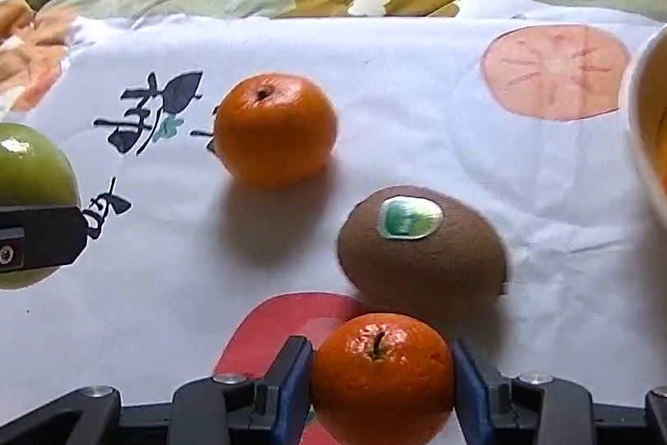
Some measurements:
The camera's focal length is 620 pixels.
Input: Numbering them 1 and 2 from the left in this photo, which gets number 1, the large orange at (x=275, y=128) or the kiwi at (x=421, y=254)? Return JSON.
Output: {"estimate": "the large orange"}
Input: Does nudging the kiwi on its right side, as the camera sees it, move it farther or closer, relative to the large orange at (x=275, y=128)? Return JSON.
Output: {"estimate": "closer"}
